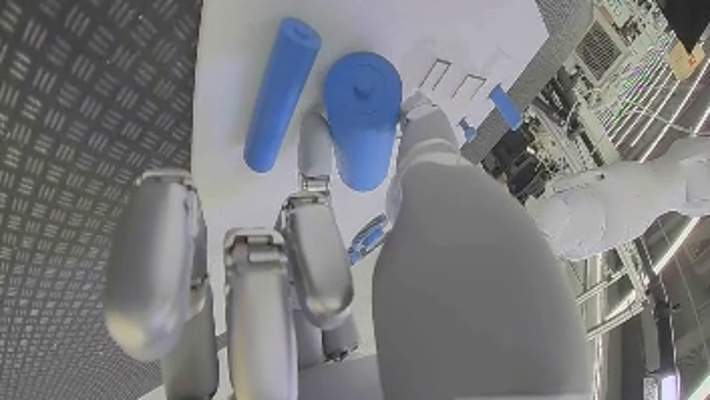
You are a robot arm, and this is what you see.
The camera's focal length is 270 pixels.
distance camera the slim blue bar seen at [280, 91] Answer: ~0.08 m
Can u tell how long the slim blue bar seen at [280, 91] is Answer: ~0.05 m
